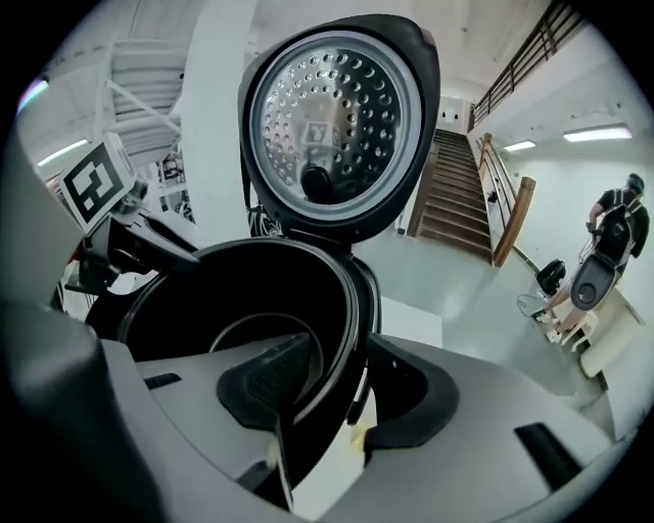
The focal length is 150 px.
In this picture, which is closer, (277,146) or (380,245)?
(277,146)

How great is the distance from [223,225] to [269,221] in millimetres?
730

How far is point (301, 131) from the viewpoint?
156 mm

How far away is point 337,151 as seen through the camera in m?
0.154

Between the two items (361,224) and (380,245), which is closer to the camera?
(361,224)

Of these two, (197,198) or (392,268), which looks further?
(392,268)

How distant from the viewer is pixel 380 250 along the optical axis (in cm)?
181.7

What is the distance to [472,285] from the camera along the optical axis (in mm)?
1359

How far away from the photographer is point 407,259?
5.532 feet

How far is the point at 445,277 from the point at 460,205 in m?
1.606

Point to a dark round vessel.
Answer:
(220, 297)

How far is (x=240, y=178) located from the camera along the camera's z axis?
71.0 centimetres

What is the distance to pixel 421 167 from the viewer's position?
0.380 feet

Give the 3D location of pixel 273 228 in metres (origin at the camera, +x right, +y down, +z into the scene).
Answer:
(-0.618, -0.319, 1.463)

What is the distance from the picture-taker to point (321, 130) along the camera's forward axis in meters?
0.147

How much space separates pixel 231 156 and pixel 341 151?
81.8cm

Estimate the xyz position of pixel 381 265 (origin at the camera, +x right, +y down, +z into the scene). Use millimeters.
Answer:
(497, 52, 1610)

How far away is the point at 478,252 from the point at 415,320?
7.901 ft
